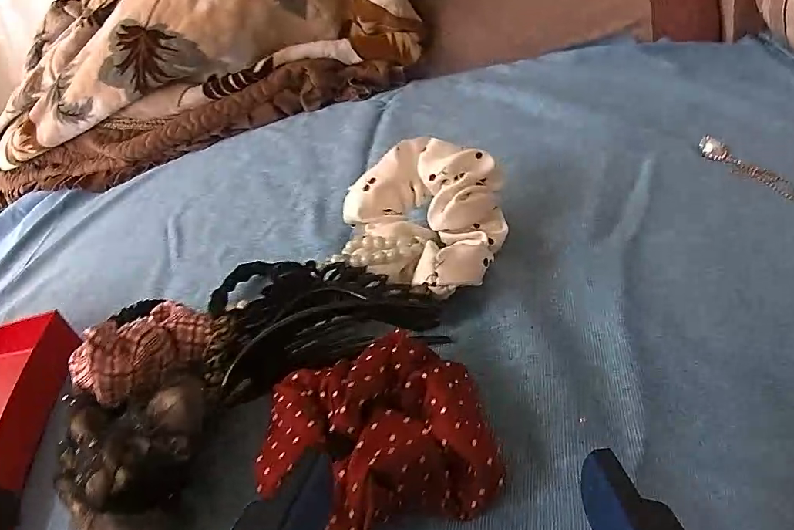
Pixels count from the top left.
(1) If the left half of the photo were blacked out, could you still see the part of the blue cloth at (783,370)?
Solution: Yes
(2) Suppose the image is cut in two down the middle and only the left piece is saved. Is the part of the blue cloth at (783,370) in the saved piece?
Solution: No
